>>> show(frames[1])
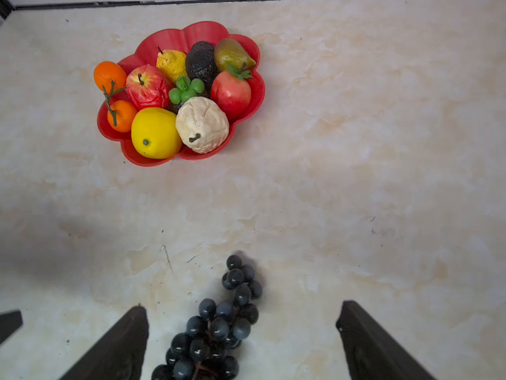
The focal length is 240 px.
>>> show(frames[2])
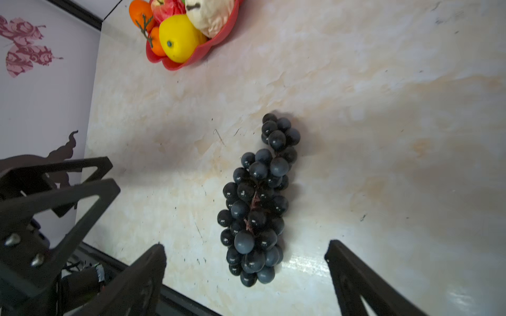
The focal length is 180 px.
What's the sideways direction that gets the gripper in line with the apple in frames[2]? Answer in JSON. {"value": "left"}
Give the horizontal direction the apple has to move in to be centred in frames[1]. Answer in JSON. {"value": "right"}
